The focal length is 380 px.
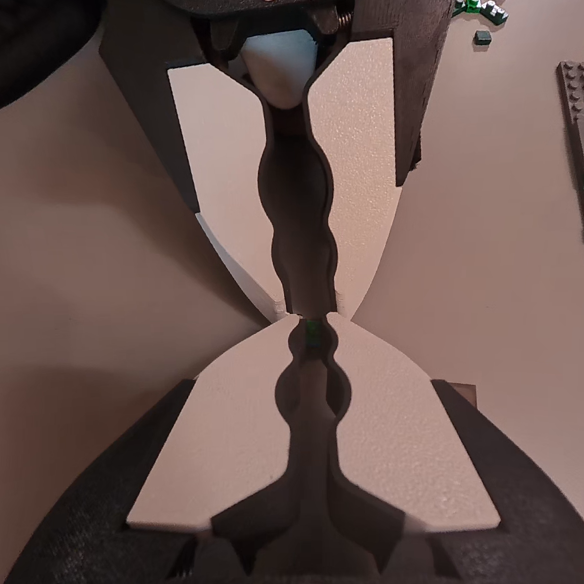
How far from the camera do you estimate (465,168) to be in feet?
0.651

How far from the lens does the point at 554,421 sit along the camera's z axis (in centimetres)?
13.9

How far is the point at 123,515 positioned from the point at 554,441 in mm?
153

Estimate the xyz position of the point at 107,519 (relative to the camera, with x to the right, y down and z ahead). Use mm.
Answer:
(-31, 39, 61)

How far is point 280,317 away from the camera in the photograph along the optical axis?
0.483ft

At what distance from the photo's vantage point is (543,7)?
0.254m

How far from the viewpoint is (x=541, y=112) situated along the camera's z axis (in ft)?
0.705

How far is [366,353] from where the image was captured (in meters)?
0.103

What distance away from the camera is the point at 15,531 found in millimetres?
128

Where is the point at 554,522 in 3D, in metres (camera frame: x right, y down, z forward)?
(0.044, 0.039, 0.056)

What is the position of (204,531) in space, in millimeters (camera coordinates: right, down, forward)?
(-14, 40, 59)

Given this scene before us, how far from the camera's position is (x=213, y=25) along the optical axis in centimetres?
12.2

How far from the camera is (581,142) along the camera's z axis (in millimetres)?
197
